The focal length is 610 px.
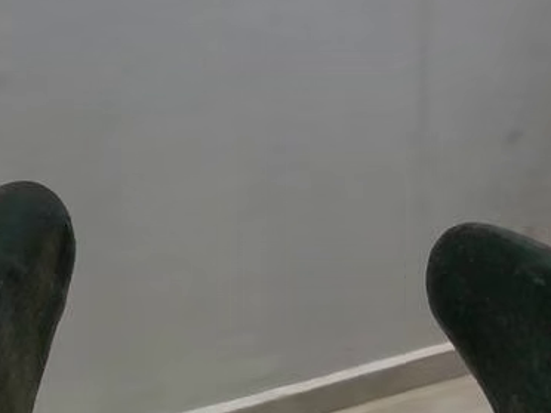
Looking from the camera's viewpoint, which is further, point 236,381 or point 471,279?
point 236,381

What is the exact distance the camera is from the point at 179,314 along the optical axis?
32.59 inches

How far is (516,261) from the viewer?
87 mm

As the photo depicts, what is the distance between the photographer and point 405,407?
3.446ft

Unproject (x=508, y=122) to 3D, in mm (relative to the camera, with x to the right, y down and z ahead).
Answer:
(309, -113, 829)

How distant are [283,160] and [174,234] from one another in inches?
6.59

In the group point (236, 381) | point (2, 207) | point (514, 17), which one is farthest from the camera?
point (236, 381)

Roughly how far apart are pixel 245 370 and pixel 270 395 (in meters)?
0.076

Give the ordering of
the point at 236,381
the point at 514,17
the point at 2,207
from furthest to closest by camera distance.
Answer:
the point at 236,381
the point at 514,17
the point at 2,207

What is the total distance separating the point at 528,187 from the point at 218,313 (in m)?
0.479

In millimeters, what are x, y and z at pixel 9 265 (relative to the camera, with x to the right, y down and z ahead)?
(-33, 7, 72)

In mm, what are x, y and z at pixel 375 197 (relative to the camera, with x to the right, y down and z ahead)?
(133, -13, 829)

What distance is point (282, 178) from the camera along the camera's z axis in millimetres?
770

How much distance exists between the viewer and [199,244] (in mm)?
779

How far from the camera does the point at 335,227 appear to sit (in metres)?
0.832

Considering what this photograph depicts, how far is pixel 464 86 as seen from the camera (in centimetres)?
78.6

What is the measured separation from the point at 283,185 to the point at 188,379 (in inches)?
13.72

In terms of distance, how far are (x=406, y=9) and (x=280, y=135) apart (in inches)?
7.99

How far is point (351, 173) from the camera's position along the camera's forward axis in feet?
2.622

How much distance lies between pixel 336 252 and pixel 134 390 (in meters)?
0.365

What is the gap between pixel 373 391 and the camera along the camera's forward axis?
1040 mm

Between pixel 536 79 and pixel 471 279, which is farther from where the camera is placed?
pixel 536 79
